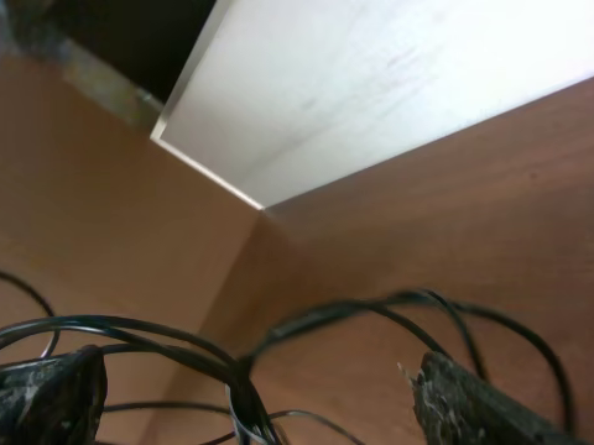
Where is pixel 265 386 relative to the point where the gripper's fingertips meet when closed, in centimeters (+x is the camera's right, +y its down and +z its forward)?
(-4.3, 22.6, 54.2)

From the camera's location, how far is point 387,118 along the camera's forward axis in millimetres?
646

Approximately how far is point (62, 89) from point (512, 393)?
1.100 meters

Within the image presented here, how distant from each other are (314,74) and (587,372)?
1.655 feet

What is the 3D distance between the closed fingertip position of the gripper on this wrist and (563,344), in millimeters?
321

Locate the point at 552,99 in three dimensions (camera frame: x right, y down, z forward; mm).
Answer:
(296, -143, 488)

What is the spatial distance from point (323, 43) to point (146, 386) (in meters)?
0.868

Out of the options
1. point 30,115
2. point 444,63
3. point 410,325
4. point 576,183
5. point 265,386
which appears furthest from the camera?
point 30,115

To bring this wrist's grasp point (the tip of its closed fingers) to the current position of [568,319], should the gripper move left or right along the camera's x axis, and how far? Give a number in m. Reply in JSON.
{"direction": "right", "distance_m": 0.222}

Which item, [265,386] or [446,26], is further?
[265,386]

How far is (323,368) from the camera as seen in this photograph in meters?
0.545

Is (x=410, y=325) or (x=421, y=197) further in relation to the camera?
(x=421, y=197)

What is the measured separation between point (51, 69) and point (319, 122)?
728mm

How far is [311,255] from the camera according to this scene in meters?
0.765

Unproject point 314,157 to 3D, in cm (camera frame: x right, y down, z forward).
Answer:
(3.5, -13.4, 83.5)

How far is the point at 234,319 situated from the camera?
2.951 feet

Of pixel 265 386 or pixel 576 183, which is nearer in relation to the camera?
pixel 576 183

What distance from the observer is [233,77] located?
0.720 metres

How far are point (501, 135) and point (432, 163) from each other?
0.355 feet

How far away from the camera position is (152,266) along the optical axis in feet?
3.319

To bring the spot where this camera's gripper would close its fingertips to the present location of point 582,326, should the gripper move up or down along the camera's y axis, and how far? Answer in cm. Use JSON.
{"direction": "down", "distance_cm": 4.5}

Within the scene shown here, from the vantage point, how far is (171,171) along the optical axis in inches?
42.36

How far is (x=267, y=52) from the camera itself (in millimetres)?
628

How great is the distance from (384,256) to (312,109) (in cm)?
29.1

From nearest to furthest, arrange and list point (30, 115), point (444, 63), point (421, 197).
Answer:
point (444, 63)
point (421, 197)
point (30, 115)

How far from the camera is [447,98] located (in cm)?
56.5

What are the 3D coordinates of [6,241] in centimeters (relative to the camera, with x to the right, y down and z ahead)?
(-65.4, 4.3, 85.1)
